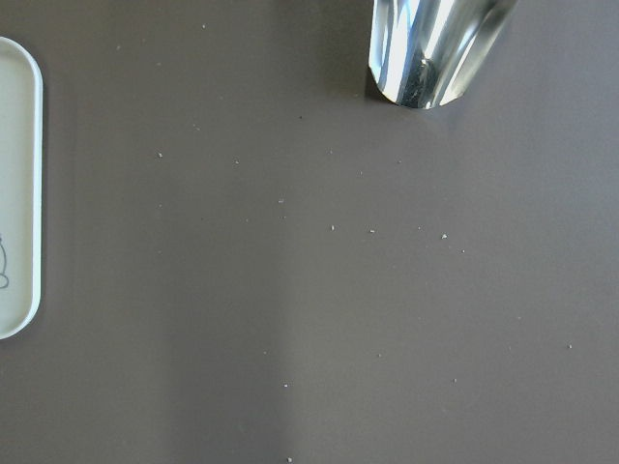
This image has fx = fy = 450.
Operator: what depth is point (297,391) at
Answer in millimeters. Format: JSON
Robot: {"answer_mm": 334}
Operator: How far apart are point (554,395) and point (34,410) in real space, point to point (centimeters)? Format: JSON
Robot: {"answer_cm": 39.2}
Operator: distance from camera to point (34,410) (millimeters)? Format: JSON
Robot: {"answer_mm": 341}
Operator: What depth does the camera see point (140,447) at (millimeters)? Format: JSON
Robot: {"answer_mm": 339}
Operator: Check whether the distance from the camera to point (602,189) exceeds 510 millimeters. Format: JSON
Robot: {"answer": false}
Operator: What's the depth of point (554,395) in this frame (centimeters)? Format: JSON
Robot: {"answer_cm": 32.8}
